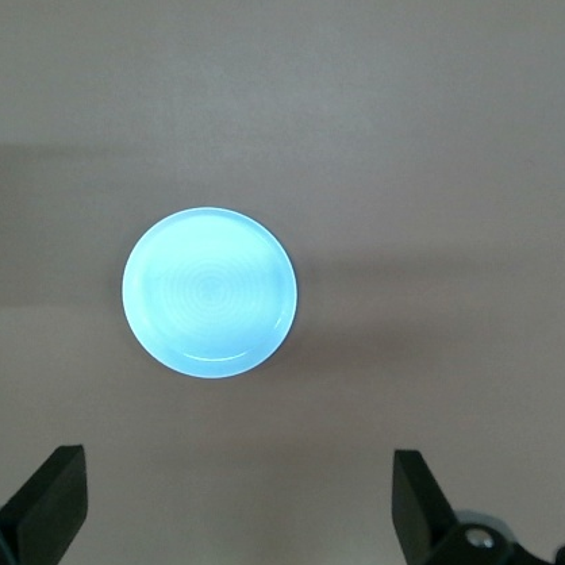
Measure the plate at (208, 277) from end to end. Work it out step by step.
Real span ~ 18.7 cm
Edge pixels: (148, 231), (271, 355)
Span in the image = sqrt((271 - 148)**2 + (355 - 231)**2) = 175 px
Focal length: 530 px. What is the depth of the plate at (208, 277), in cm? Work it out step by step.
Distance = focal length * real span / span in the image = 530 * 18.7 / 175 = 56.6 cm
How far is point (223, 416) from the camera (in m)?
0.596
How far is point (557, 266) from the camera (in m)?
0.559
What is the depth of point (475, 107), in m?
0.532
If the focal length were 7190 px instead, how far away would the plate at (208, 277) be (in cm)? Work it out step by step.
Distance = focal length * real span / span in the image = 7190 * 18.7 / 175 = 768.3 cm
